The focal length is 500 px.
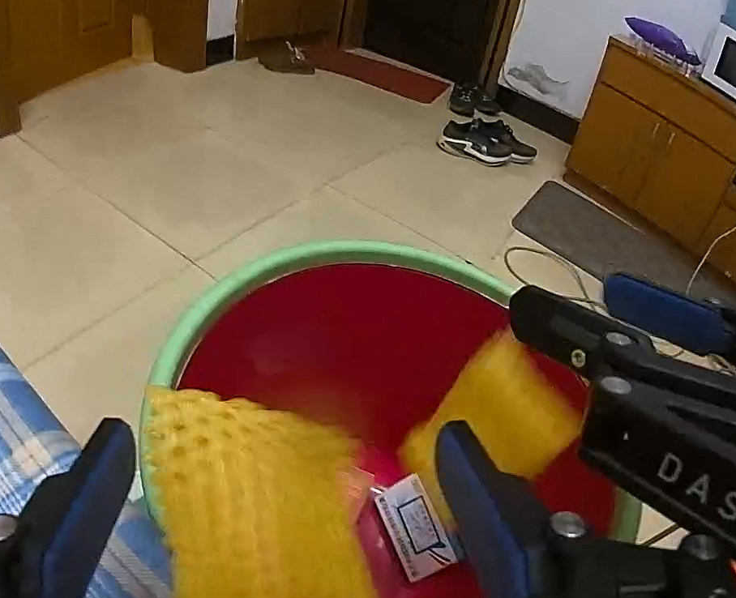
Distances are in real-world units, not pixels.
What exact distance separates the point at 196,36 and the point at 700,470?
2200mm

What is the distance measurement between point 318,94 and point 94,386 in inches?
59.60

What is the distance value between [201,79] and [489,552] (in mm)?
2091

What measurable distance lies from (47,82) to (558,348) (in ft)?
6.885

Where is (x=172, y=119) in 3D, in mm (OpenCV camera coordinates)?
(-645, -612, 1511)

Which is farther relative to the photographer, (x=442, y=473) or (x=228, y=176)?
(x=228, y=176)

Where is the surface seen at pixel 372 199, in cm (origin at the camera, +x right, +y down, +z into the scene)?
(1.5, -27.3, 135.9)

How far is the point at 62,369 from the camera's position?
763mm

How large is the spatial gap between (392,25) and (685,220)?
181.7 centimetres

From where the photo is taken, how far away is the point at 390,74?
2260 mm

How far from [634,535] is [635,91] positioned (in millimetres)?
1624

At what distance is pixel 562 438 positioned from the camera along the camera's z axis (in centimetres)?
15.7

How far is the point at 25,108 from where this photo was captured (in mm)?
1430

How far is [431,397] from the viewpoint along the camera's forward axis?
0.356m

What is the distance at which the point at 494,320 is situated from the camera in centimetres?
30.2

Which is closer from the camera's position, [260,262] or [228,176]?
[260,262]

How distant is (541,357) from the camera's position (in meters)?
0.279

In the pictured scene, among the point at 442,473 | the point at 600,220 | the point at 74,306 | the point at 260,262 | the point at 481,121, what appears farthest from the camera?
the point at 481,121

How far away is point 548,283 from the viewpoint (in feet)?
4.079

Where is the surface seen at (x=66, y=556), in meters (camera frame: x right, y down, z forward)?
(-0.049, 0.044, 0.064)

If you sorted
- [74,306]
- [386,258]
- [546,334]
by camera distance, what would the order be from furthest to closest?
[74,306], [386,258], [546,334]

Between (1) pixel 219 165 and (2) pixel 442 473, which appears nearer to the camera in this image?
(2) pixel 442 473

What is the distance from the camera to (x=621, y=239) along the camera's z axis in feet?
4.979
